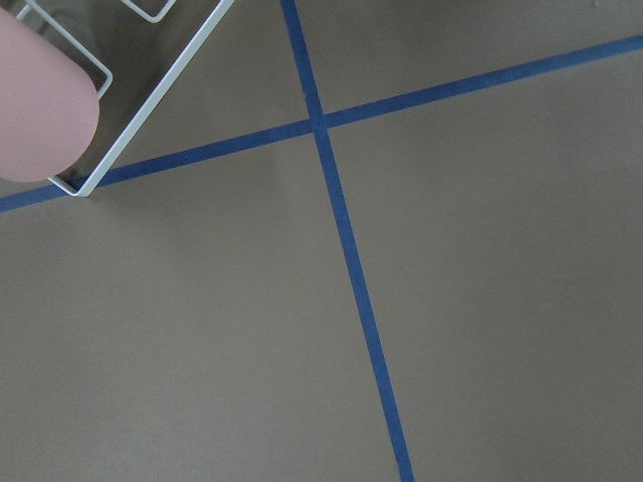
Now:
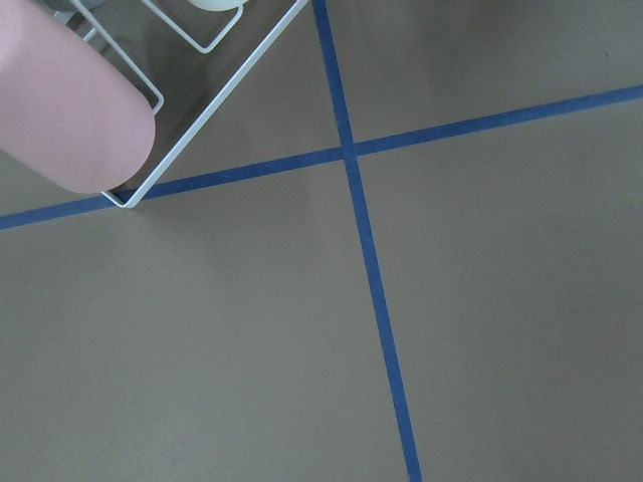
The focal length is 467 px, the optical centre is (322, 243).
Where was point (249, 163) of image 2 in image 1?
[211, 141]
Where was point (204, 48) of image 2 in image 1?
[153, 17]
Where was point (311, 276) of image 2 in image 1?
[285, 261]
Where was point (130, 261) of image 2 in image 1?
[88, 254]
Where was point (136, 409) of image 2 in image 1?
[106, 410]
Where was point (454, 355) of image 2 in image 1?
[440, 337]
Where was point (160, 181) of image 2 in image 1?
[115, 165]
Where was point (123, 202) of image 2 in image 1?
[75, 190]
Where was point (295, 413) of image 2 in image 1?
[275, 405]
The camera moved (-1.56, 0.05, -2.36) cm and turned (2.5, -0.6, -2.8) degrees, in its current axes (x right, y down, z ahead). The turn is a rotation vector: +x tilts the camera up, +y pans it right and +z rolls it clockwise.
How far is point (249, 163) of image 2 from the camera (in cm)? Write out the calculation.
Match in image 1: (211, 141)
Lens distortion: small
With the camera's turn undone = (211, 141) rotated by (-2.5, 0.6, 2.8) degrees = (222, 157)
Parallax in x = 222 − 249 = -27 px
Pixels from centre = 222 − 322 = -100 px
Depth = (focal length × move right − pixels from centre × move ahead) ÷ parallax = (467 × (-1.56) − (-100) × (-2.36)) ÷ (-27) = (-728.52 − 236) ÷ (-27) = -964.52 ÷ (-27) = 35.7 cm
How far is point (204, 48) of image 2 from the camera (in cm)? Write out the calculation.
Match in image 1: (153, 17)
Lens distortion: small
With the camera's turn undone = (153, 17) rotated by (-2.5, 0.6, 2.8) degrees = (172, 35)
Parallax in x = 172 − 204 = -32 px
Pixels from centre = 172 − 322 = -150 px
Depth = (focal length × move right − pixels from centre × move ahead) ÷ parallax = (467 × (-1.56) − (-150) × (-2.36)) ÷ (-32) = (-728.52 − 354) ÷ (-32) = -1082.52 ÷ (-32) = 33.8 cm
